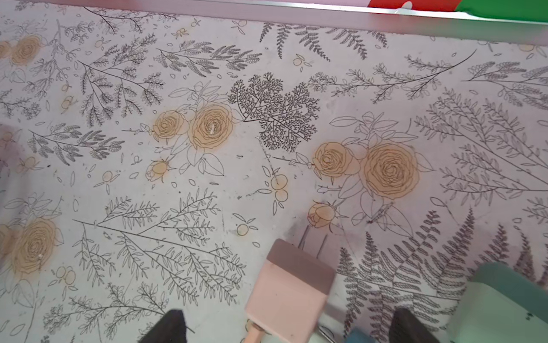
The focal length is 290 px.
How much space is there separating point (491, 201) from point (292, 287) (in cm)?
13.7

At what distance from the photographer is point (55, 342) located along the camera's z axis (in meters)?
0.219

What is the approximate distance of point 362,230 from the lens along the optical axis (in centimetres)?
19.3

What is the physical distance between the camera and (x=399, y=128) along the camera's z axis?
20.8 centimetres

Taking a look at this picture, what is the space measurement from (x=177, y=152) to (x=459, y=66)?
0.770 feet

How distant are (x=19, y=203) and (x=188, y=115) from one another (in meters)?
0.167

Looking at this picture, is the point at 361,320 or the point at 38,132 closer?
the point at 361,320

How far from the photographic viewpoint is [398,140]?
0.206 m

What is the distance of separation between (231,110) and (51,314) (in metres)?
0.199

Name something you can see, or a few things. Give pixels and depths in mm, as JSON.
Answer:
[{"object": "green plug", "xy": [513, 335], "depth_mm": 136}, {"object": "back wall rail", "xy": [326, 8], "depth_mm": 272}, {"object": "pink plug", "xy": [289, 297], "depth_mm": 167}]

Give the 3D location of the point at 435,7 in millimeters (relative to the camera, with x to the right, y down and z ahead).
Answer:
(145, -138, 246)

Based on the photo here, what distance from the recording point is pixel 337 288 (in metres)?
0.186

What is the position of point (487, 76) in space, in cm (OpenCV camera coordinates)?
(16.0, -6.7, 20.5)

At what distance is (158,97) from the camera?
27.0cm

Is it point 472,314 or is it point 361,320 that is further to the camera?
point 361,320

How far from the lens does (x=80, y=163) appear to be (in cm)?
26.6

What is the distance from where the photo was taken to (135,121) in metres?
0.267

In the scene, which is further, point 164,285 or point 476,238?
point 164,285
